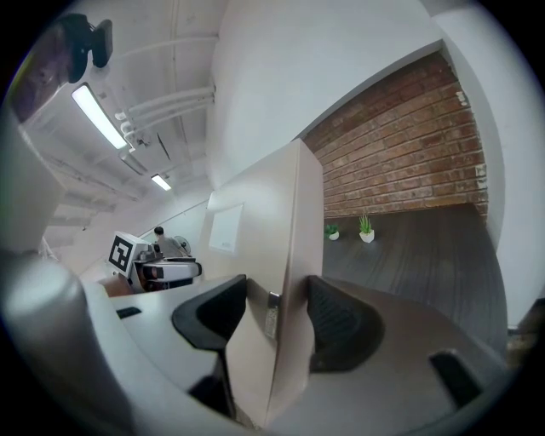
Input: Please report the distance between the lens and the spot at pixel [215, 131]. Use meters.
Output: Approximately 1.88 m.
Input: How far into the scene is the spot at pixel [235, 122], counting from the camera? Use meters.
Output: Approximately 1.24 m.
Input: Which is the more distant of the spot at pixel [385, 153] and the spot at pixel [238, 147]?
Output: The spot at pixel [238, 147].
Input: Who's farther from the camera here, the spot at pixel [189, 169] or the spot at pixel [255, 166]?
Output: The spot at pixel [189, 169].
